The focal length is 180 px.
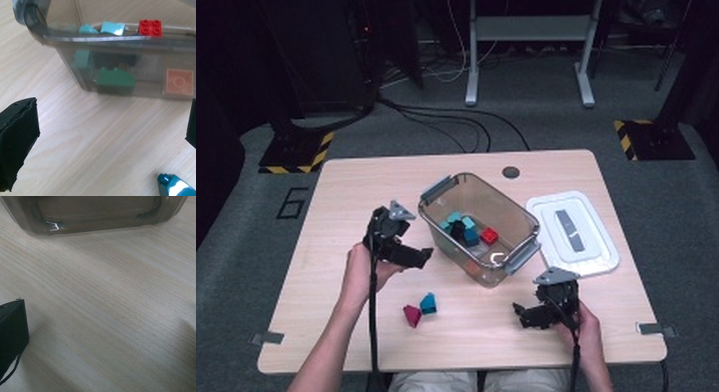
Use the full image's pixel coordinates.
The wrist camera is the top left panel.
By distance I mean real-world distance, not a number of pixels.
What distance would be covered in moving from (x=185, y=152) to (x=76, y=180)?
0.135 metres

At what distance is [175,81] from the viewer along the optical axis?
0.185 metres

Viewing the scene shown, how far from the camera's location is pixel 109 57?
15.5 cm

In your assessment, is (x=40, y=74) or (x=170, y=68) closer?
(x=170, y=68)

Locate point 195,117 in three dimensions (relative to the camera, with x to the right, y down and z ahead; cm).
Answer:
(4.9, 1.0, 9.0)

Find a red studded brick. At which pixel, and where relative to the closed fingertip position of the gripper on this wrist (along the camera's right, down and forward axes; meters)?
(149,27), offset (0.068, -0.112, 0.149)

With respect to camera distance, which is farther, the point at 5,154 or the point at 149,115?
the point at 149,115

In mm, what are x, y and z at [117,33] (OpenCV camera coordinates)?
(27, -89, 244)

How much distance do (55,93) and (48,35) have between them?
0.133 metres

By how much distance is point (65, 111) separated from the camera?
0.799 feet

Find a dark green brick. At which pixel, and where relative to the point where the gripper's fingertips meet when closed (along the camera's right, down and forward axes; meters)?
[113,77], offset (0.008, -0.030, 0.082)

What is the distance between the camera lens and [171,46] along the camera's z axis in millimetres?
119

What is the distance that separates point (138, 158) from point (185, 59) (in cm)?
12.8

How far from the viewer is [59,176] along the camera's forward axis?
21.2 centimetres

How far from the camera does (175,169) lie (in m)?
0.208

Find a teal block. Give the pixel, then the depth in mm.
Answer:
(174,185), 174 mm

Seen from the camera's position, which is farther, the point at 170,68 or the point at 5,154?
the point at 170,68

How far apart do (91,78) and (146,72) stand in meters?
0.064

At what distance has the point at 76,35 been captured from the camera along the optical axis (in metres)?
0.129

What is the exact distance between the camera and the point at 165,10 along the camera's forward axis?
305 millimetres
